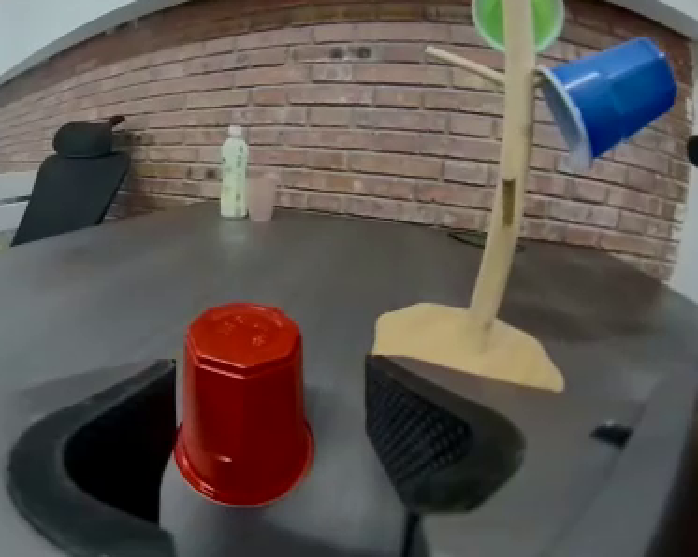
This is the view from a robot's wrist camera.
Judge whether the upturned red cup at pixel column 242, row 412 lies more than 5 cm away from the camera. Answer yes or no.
Yes

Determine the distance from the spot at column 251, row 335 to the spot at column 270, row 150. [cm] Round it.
75

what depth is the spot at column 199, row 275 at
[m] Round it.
0.33

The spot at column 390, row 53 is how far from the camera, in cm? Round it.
60

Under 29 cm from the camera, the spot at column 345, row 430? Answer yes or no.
Yes

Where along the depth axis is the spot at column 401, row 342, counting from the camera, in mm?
251

